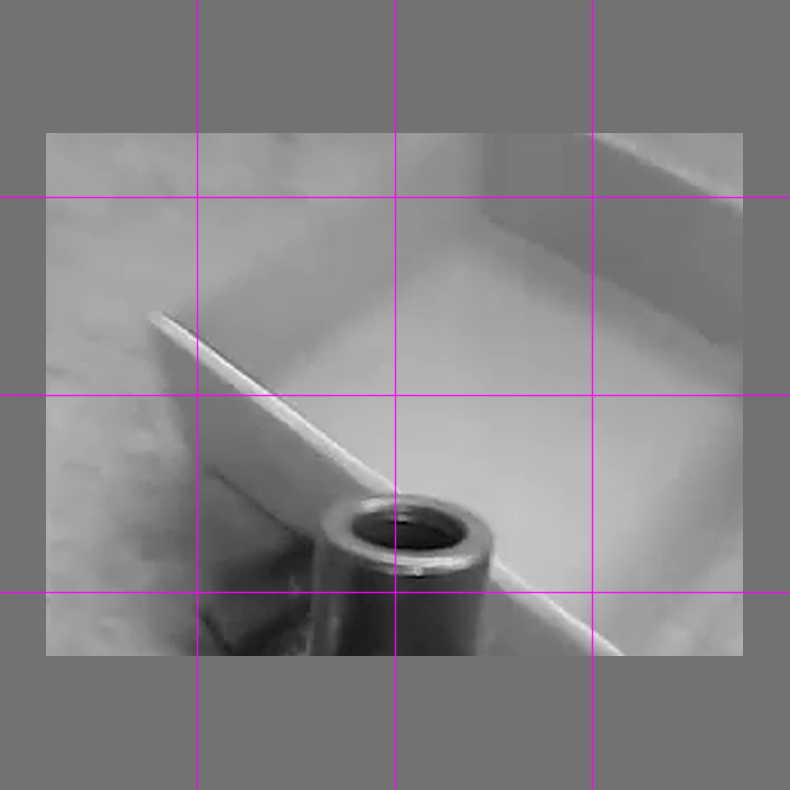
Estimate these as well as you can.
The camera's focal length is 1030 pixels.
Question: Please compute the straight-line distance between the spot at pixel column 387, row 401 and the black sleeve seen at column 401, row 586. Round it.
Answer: 0.22 m.

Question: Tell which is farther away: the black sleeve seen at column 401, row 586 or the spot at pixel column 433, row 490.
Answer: The spot at pixel column 433, row 490.

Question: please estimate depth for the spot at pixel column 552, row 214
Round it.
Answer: 0.36 m.

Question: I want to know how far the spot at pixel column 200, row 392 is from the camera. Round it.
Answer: 0.28 m.

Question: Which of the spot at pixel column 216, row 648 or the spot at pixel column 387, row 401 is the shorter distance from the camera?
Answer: The spot at pixel column 216, row 648.

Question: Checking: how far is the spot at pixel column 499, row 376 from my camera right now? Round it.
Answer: 0.33 m.

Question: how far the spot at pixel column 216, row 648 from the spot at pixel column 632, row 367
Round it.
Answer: 0.16 m.

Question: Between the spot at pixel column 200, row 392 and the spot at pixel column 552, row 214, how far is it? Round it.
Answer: 0.15 m.

